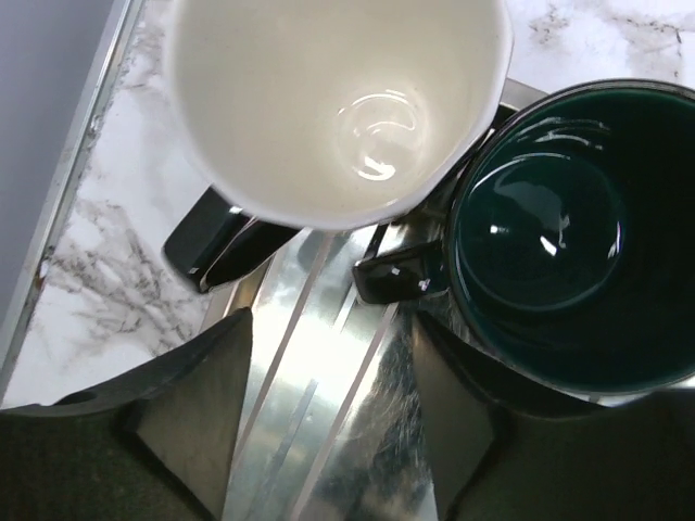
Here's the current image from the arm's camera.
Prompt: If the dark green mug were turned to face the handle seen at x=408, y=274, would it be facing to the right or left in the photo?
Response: left

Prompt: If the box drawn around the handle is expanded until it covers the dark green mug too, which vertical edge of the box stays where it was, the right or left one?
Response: left

